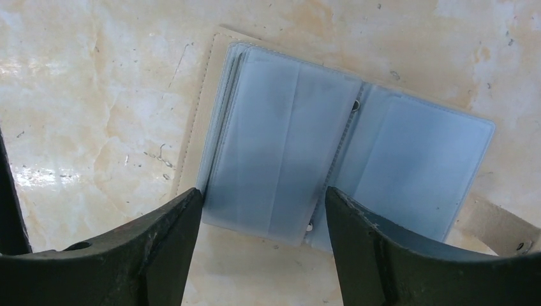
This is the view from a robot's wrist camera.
- Less than 27 centimeters between the lens and the spot at pixel (23,173)? Answer yes or no.
- Yes
- Less than 20 centimeters between the lens and the spot at pixel (180,257)? Answer yes or no.
- Yes
- Less than 30 centimeters between the lens and the spot at pixel (138,43)? Answer yes or no.
- Yes
- Less than 6.5 centimeters between the lens and the spot at pixel (57,118)? Answer yes or no.
- No
- Less than 6 centimeters between the lens and the spot at pixel (328,120)? Answer yes or no.
- No
- Less than 9 centimeters between the lens and the spot at pixel (332,96)? Answer yes or no.
- No
- What's the distance to the spot at pixel (289,273) from the camera position?
- About 17.3 centimeters
- In three-dimensional space, how far apart are the spot at pixel (180,257) and the spot at pixel (289,273)?
- About 8.6 centimeters
